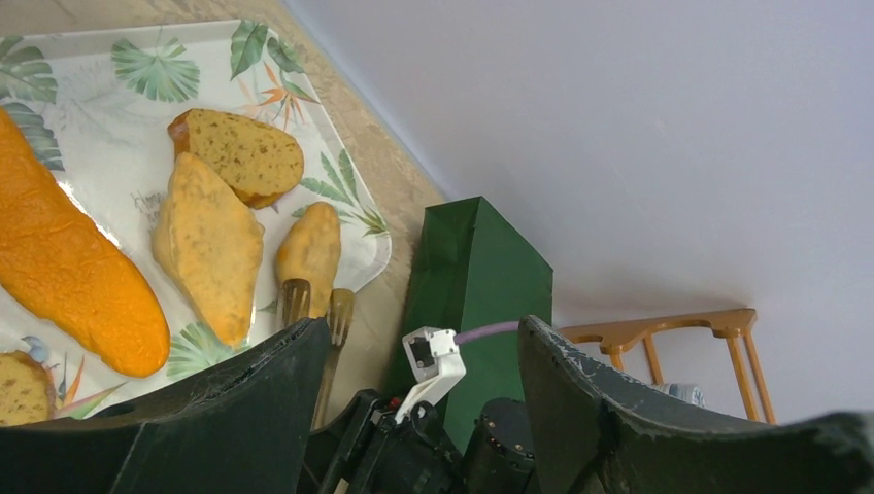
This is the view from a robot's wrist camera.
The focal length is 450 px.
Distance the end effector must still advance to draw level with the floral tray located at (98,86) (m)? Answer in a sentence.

The floral tray located at (98,86) lies ahead of the gripper tips, along the gripper axis, by 0.263 meters.

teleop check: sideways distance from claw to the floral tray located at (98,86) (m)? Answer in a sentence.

The side offset from the fingertips to the floral tray located at (98,86) works out to 0.278 meters left.

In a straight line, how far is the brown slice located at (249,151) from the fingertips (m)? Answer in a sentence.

Measured from the fingertips, the brown slice located at (249,151) is 0.346 meters away.

